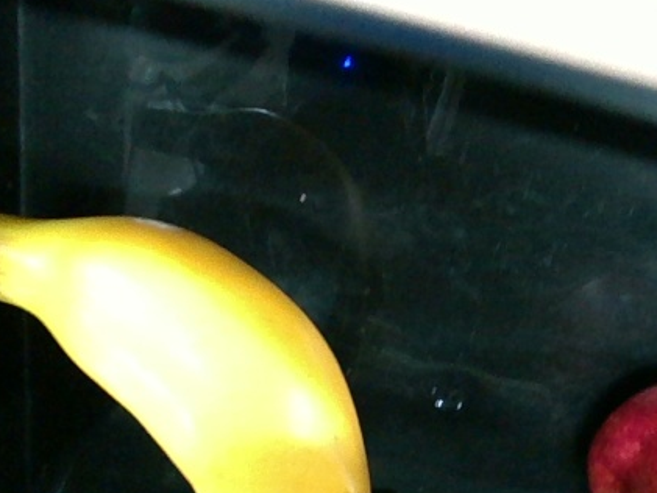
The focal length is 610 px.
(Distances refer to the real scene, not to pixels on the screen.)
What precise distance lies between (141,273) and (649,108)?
142 mm

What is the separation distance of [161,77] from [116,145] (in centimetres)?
2.5

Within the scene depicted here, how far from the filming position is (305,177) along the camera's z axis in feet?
0.588

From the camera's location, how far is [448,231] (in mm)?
184

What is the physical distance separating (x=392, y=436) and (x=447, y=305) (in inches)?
2.23

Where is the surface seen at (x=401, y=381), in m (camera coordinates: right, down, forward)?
(0.025, 0.047, 0.205)

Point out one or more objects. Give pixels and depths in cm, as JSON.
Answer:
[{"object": "box floor", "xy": [548, 305], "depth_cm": 19.1}, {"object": "banana", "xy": [213, 383], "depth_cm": 11.1}]

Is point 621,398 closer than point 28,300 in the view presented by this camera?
No

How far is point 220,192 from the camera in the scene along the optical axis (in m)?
0.183

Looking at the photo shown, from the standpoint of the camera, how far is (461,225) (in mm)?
183

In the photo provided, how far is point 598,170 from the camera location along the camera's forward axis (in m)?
0.174

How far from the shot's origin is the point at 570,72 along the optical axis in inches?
6.49

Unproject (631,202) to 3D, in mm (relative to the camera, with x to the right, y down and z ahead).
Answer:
(90, -13, 177)

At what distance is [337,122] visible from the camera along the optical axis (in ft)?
0.568

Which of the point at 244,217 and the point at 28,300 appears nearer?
the point at 28,300

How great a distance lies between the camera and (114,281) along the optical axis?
11.5 centimetres

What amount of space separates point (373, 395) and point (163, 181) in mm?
100

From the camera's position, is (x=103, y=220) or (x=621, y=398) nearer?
(x=103, y=220)
